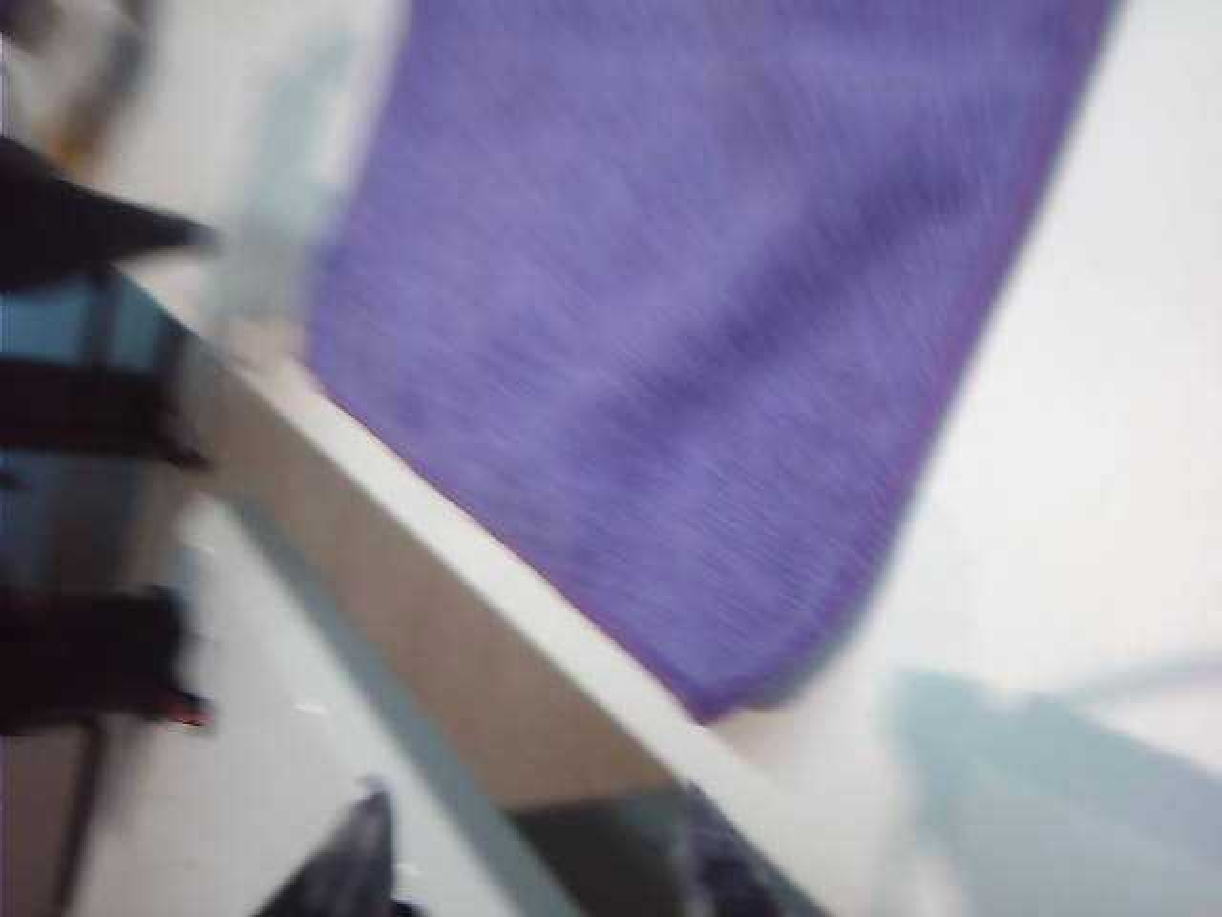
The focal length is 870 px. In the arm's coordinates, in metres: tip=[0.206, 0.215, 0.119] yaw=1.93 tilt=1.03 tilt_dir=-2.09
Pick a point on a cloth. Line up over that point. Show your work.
Cloth: pixel (707, 325)
Where the gripper would land: (937, 730)
Offset right in the picture ≈ -0.055 m
Offset up in the picture ≈ 0.087 m
Picture right, in the arm's axes = (cos(yaw), sin(yaw)) = (cos(1.93), sin(1.93)) = (-0.352, 0.936)
Picture up, in the arm's axes = (-sin(yaw), cos(yaw)) = (-0.936, -0.352)
Move = offset right · picture right + offset up · picture up = -0.055 · (-0.352, 0.936) + 0.087 · (-0.936, -0.352) = (-0.062, -0.082) m
Goal = tip + move = (0.206, 0.215) + (-0.062, -0.082) = (0.144, 0.133) m
Distance to move = √((-0.062)² + (-0.082)²) = 0.103 m
Lined up to begin with (within 0.02 m)? 0.103 ≥ 0.02, so no
